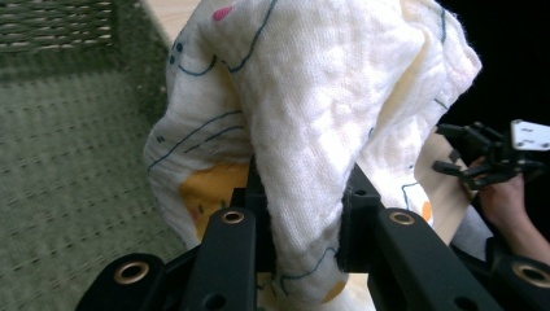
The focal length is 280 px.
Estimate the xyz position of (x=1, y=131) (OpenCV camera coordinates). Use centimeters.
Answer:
(-22.5, -2.0, 23.0)

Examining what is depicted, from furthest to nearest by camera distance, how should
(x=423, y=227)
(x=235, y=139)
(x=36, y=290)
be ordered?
(x=36, y=290) → (x=235, y=139) → (x=423, y=227)

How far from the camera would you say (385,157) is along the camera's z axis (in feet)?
0.373

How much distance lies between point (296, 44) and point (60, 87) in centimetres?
28.8

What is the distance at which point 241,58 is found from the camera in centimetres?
8.0

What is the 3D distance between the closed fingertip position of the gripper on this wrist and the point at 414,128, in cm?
5.1

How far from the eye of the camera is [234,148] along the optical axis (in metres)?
0.100

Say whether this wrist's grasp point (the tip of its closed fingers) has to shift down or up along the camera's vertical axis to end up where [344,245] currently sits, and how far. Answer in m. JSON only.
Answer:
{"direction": "down", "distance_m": 0.018}

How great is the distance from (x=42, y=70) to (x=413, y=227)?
33.6 centimetres

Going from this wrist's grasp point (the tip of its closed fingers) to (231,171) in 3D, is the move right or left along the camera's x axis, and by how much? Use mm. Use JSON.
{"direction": "left", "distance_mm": 26}

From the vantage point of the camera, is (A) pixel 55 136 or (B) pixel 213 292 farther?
(A) pixel 55 136

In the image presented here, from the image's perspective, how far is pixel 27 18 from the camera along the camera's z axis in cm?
24.7

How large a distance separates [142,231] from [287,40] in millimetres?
235

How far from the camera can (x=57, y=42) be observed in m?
0.275

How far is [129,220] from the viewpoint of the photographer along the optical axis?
0.812 feet

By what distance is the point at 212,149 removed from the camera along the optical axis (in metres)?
0.099

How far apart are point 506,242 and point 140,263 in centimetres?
66.7

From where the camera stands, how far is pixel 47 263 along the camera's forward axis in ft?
0.690

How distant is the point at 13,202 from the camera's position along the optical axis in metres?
0.215

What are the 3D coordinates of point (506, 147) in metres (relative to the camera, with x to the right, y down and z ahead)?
(0.373, -0.014, 0.450)

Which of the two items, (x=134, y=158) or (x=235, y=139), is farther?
(x=134, y=158)

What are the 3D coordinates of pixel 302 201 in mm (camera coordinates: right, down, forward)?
(7, 12, 74)

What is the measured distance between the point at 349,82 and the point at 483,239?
0.639 meters

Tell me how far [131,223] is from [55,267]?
0.194 feet

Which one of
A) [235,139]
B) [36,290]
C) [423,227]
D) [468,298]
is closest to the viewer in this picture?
[468,298]

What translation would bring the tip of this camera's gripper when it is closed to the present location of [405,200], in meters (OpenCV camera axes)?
(0.044, 0.011, 0.003)

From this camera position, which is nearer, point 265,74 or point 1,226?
point 265,74
